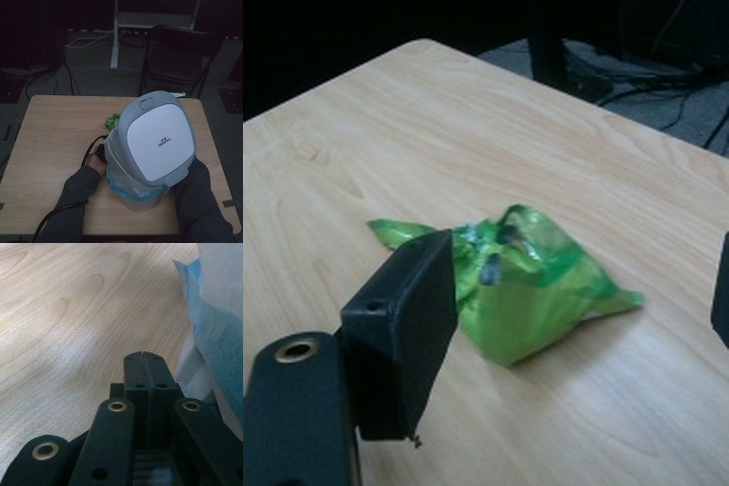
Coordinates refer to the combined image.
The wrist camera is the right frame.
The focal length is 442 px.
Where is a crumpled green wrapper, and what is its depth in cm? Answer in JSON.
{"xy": [517, 280], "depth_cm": 18.5}
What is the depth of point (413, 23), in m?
1.211
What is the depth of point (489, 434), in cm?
20.5
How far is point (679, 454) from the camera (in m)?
0.186
